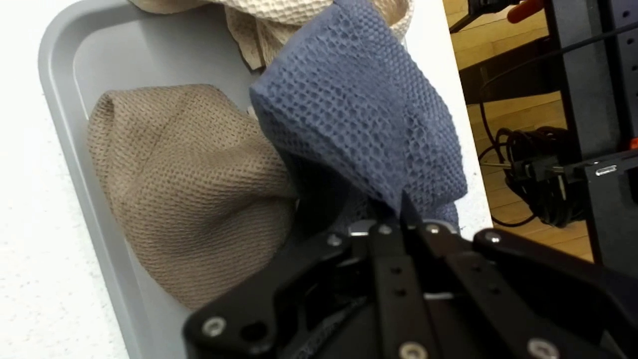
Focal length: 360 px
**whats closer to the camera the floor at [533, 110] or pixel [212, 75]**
pixel [212, 75]

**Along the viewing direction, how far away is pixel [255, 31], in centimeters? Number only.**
29.2

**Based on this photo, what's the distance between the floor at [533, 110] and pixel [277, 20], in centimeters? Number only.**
114.0

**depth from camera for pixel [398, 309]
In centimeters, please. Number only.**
8.1

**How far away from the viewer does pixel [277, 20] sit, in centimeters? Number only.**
22.6

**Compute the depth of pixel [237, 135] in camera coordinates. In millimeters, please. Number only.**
299

